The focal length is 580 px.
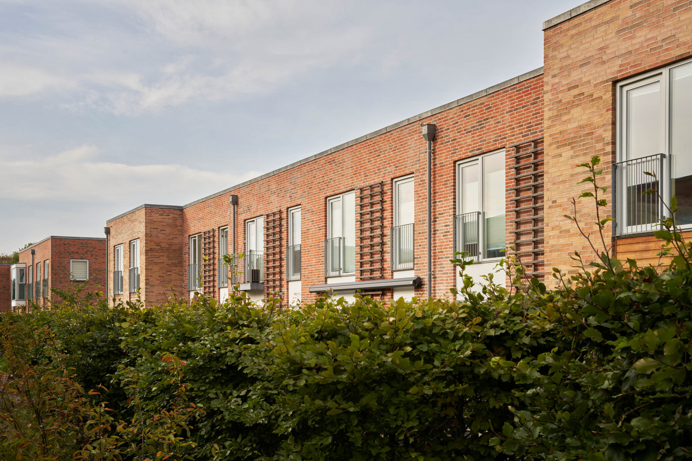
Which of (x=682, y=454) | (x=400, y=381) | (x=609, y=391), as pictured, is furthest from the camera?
(x=400, y=381)

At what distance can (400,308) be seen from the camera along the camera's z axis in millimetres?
3490

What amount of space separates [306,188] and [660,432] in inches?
684

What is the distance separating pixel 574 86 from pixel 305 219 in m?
10.7

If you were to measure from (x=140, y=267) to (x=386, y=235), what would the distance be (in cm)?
1770

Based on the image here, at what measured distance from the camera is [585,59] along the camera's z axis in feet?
31.9

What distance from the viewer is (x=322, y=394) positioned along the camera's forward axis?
135 inches

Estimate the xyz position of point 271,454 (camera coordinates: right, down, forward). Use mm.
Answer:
(-550, 1656, 4281)

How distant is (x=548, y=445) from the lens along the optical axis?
7.70 ft

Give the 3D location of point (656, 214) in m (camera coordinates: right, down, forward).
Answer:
(4.71, -0.24, 8.82)

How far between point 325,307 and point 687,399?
255 centimetres

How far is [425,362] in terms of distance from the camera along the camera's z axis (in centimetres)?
349

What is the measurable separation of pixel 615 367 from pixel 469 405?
1510mm

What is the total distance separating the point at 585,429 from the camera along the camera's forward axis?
7.36 feet

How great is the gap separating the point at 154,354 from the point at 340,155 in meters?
12.0

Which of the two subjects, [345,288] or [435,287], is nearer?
[435,287]

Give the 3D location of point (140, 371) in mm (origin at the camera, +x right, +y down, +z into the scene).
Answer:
(-1987, 1362, 5605)

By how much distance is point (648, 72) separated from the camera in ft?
29.7

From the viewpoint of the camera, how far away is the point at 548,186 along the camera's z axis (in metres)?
10.1

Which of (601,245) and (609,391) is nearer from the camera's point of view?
(609,391)

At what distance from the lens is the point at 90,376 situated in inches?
331

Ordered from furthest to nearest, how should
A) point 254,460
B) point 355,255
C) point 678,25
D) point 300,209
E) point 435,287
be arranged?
point 300,209 → point 355,255 → point 435,287 → point 678,25 → point 254,460

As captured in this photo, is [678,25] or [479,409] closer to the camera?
[479,409]
